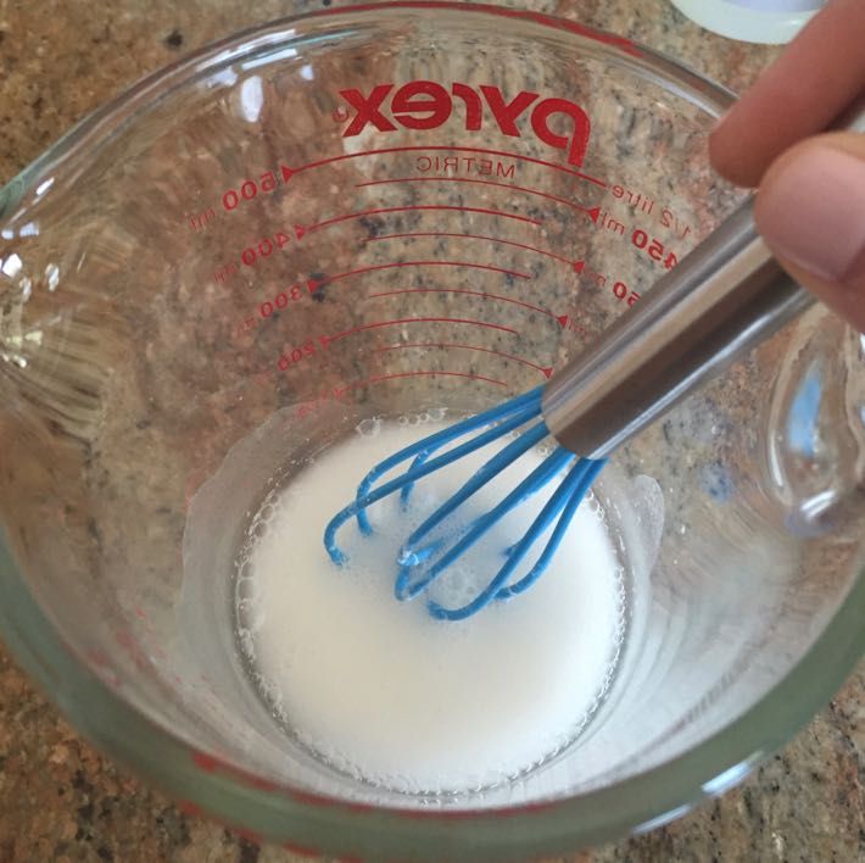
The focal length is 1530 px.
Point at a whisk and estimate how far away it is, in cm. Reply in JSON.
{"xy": [587, 408], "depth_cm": 26.9}
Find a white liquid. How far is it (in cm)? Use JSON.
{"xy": [413, 657], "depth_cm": 33.8}
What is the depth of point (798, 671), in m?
0.256
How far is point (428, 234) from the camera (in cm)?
35.2
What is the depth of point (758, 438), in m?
0.305
